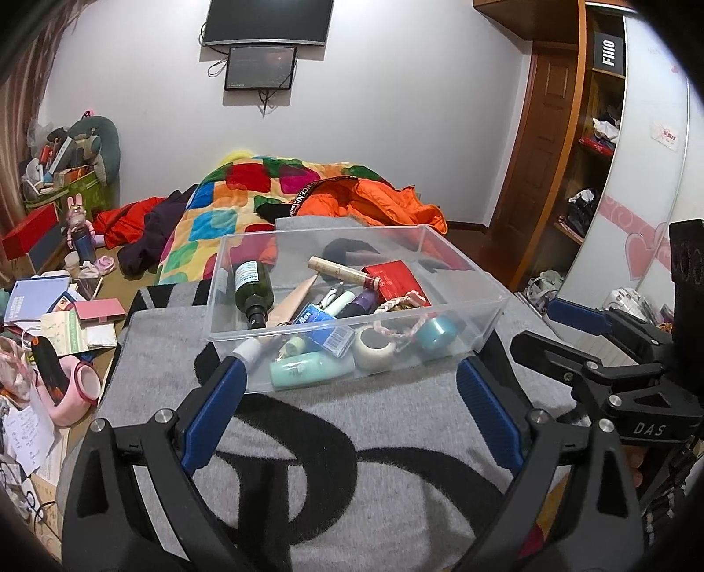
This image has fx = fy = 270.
Which is nearest the camera out of the mint tube at x=308, y=370 and the dark green bottle at x=253, y=288? Reply in plain English. Answer: Looks like the mint tube.
Find the depth of the white tape roll at x=374, y=350. Roughly is fine. Reply in plain English. Answer: Roughly 0.21 metres from the viewpoint.
At what distance from the camera does the teal roll at x=436, y=332 appear? Roughly is fine. Reply in plain English. Answer: About 0.22 metres.
If I drew a straight line from the patchwork quilt at x=229, y=211 to the teal roll at x=436, y=332, how long would it be? Roughly is fine. Reply in plain English. Answer: About 0.66 metres apart.
Is the spot at pixel x=394, y=280 at less than 0.7 metres from the camera? Yes or no? Answer: yes
camera to the red packet at x=394, y=282 distance pls
Roughly is fine. Reply in plain English. Answer: 0.32 metres, roughly.
